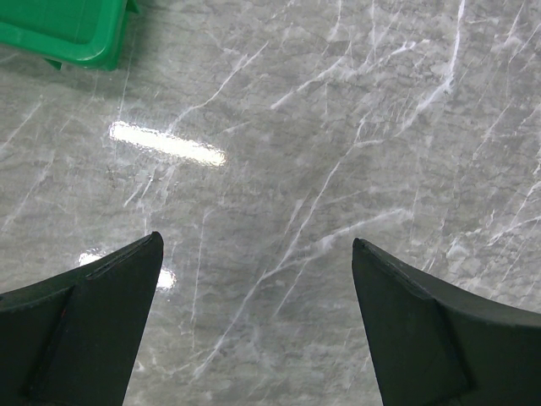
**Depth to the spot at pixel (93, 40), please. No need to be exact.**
8 inches.

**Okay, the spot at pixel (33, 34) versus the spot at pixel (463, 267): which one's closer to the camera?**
The spot at pixel (33, 34).

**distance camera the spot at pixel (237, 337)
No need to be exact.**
12 inches.

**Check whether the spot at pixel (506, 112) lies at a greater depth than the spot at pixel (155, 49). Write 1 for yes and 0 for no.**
1

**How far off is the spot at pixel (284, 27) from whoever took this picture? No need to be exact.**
11 inches.

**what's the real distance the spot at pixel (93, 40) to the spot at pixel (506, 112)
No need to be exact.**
15 inches.

